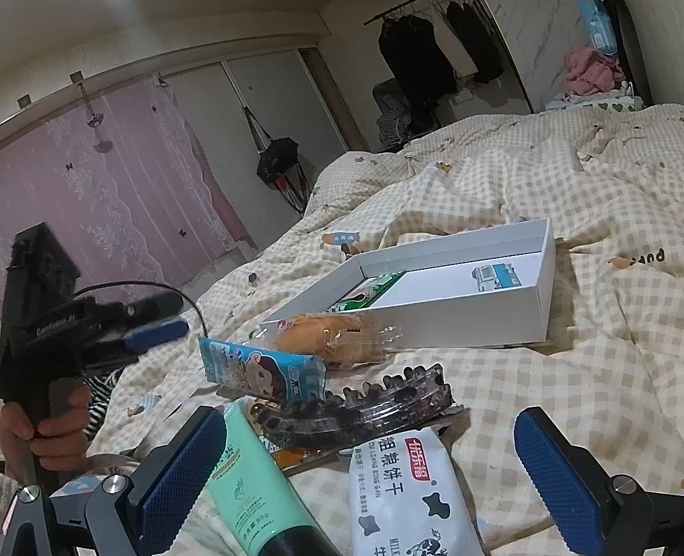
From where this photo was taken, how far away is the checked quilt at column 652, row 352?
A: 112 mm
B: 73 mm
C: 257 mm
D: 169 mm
D
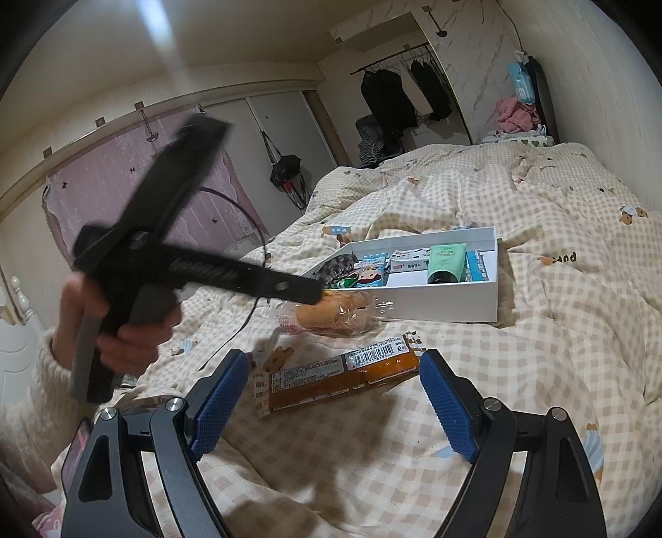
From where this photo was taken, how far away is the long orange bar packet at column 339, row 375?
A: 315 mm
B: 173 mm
B
